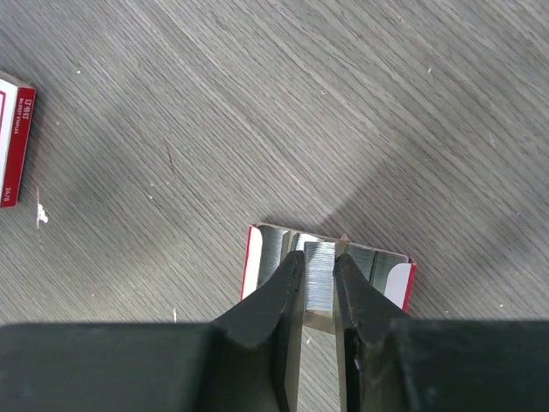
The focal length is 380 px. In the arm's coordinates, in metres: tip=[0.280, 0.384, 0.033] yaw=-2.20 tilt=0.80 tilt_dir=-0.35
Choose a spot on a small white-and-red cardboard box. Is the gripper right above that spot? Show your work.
Small white-and-red cardboard box: at (388, 267)
Going straight down, the gripper lands at: (324, 255)
Error right in the picture ≈ 0.026 m
Error up in the picture ≈ -0.003 m
Picture right, in the arm's axes = (cos(yaw), sin(yaw)) = (cos(-2.20), sin(-2.20)) = (-0.589, -0.808)
Picture up, in the arm's axes = (-sin(yaw), cos(yaw)) = (0.808, -0.589)
Move = error right * picture right + error up * picture up = 0.026 * (-0.589, -0.808) + (-0.003) * (0.808, -0.589) = (-0.018, -0.019) m
New position = tip + move = (0.280, 0.384) + (-0.018, -0.019) = (0.262, 0.365) m
Length of the move = sqrt((-0.018)^2 + (-0.019)^2) = 0.026 m
Lined up (within 0.02 m)? 0.026 >= 0.02, so no
